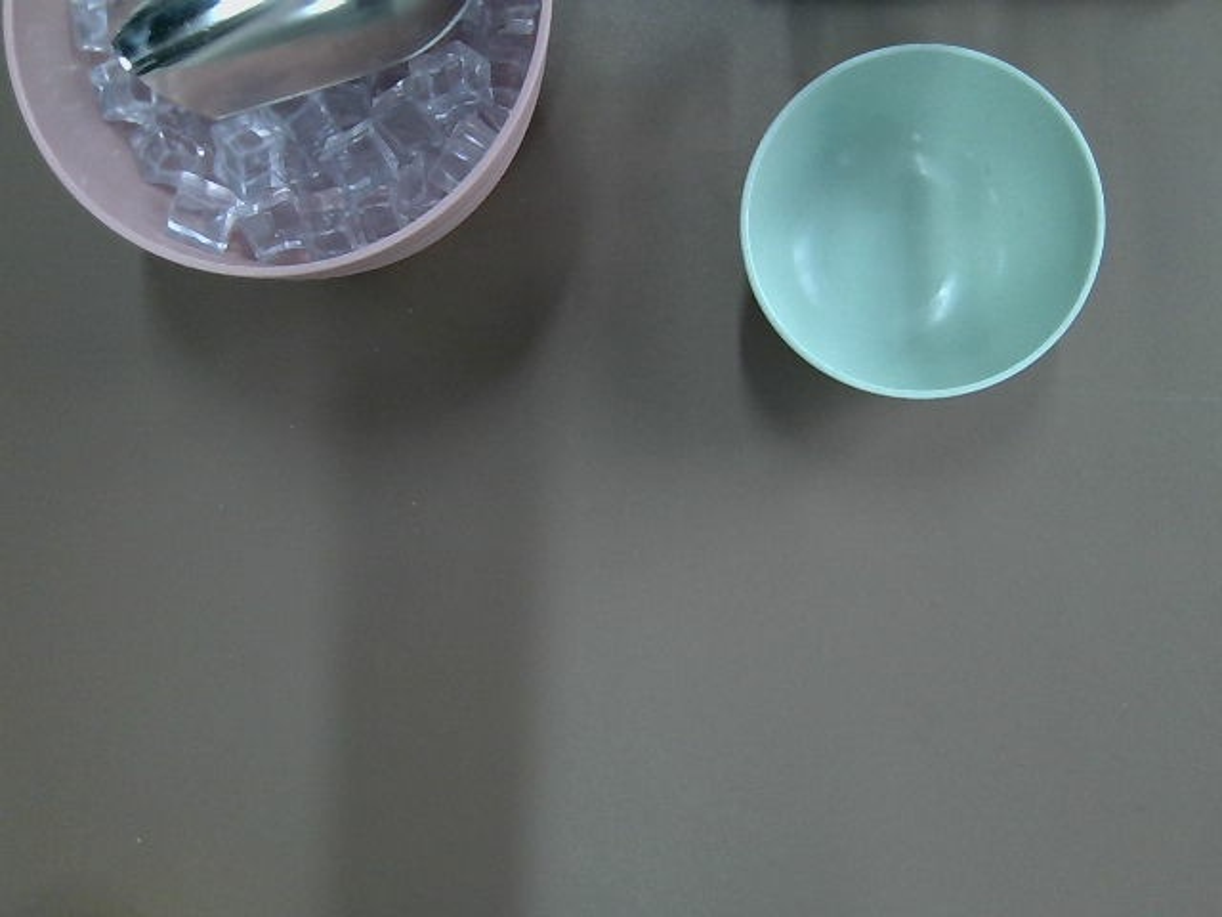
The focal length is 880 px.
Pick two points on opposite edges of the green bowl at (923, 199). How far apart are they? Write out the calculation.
True size ≈ 13.7 cm
Edges: (741, 222), (1104, 222)
Size in pixels = 1104 − 741 = 363 px
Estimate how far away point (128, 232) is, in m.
0.32
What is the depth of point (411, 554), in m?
0.40
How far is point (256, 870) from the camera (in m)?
0.40
